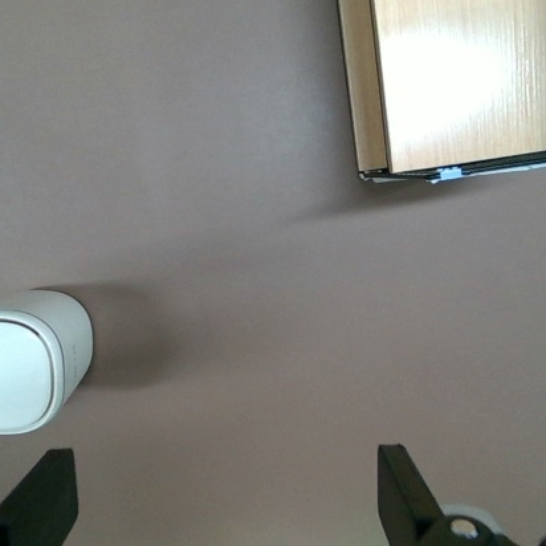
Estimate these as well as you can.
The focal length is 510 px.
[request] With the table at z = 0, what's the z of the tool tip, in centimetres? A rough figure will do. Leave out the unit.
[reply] 48
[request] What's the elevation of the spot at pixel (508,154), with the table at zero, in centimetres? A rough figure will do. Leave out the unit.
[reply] 16
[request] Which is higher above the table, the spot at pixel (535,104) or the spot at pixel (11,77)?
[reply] spot at pixel (535,104)
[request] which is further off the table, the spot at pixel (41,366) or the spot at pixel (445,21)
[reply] spot at pixel (445,21)
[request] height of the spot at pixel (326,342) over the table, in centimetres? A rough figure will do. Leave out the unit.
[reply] 0
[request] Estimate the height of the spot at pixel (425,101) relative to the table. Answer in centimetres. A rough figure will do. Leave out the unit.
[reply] 16
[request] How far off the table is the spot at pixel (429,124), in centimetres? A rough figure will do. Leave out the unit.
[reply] 16
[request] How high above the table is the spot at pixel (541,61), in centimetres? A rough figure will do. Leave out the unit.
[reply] 16
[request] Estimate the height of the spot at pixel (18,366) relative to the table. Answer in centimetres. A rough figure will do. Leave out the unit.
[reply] 14
